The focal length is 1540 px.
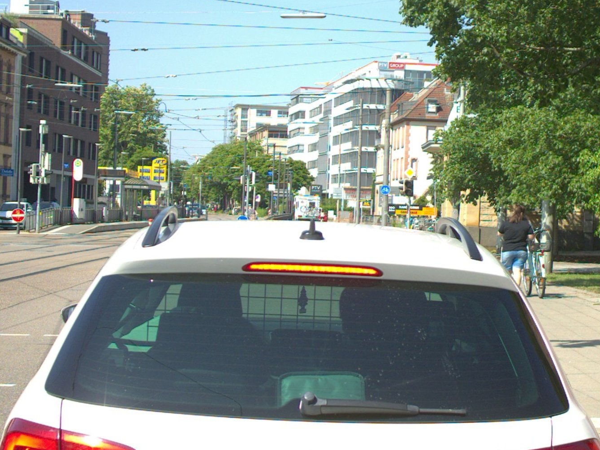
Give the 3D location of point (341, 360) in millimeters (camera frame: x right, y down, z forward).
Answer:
(102, 333, 3790)

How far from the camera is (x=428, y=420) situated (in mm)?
3710

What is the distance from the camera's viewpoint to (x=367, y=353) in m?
3.72

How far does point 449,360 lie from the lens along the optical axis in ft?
12.5

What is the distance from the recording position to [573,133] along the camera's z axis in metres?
38.5

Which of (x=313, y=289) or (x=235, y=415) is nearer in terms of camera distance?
(x=235, y=415)

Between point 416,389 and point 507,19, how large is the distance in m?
23.2

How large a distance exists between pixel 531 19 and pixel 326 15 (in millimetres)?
33207

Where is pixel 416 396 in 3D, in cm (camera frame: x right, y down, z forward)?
(28, 42, 373)

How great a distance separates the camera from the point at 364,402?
3.82 meters

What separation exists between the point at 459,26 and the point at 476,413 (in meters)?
24.5

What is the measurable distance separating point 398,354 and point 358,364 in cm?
35

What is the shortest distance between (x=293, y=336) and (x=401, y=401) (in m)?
0.31

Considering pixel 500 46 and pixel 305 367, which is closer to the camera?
pixel 305 367

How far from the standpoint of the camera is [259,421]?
368cm

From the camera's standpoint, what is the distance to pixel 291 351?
369cm

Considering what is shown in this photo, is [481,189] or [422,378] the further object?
[481,189]

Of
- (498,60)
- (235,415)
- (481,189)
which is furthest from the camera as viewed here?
(481,189)

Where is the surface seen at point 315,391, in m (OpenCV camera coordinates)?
(0.04, 0.42, 3.92)

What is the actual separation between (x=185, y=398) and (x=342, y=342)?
40 centimetres

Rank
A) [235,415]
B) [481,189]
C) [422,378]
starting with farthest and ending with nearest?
[481,189] > [422,378] > [235,415]

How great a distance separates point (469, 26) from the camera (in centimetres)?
2779

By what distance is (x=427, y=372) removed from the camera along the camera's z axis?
3748 mm
